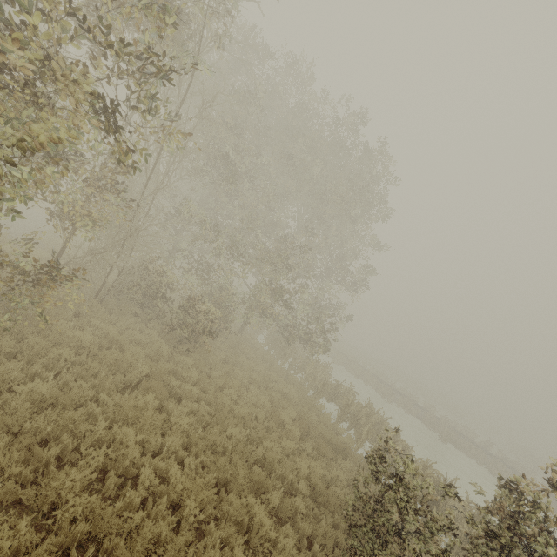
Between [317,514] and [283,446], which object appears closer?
[317,514]

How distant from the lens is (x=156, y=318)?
12594 mm

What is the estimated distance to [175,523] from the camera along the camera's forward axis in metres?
5.20

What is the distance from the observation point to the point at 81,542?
417 centimetres

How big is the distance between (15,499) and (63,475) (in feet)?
2.29

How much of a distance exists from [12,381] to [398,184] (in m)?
16.2

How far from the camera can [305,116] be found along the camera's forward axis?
15461mm

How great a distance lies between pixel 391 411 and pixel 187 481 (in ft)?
89.1

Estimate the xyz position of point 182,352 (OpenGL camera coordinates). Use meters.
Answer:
(-3.93, -3.04, -11.38)

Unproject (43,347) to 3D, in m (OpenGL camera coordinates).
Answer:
(-5.96, -1.76, -7.08)

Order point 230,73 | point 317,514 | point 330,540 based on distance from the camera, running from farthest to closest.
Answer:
point 230,73 > point 317,514 > point 330,540

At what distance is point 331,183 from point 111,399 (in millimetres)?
13897

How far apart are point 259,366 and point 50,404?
33.5 feet

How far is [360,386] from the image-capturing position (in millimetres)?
30500

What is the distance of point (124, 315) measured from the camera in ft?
37.7

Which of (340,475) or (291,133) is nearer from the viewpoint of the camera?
(340,475)

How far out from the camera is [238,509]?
600 cm

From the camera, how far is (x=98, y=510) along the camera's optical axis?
14.1 feet

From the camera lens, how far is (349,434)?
1267 cm

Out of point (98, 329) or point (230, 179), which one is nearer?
point (98, 329)

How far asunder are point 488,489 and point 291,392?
2026 cm

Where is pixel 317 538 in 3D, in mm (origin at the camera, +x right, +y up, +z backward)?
(876, -5874, -6297)

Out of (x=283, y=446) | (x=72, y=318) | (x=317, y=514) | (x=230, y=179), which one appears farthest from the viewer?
(x=230, y=179)
